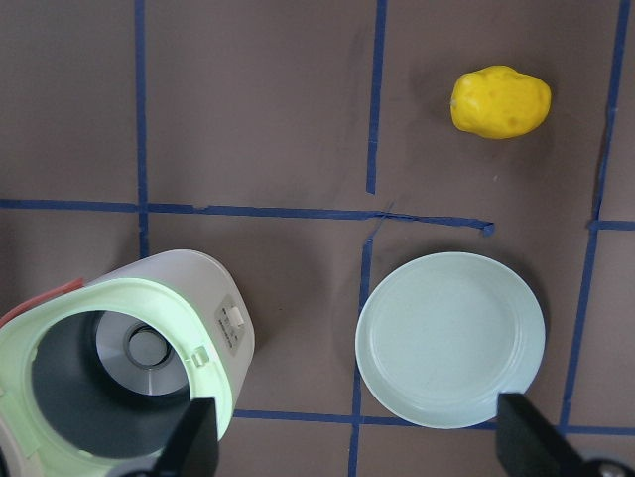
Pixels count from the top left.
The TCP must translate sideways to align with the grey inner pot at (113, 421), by 208 mm left.
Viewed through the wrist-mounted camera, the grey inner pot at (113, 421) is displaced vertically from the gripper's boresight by 145 mm down.
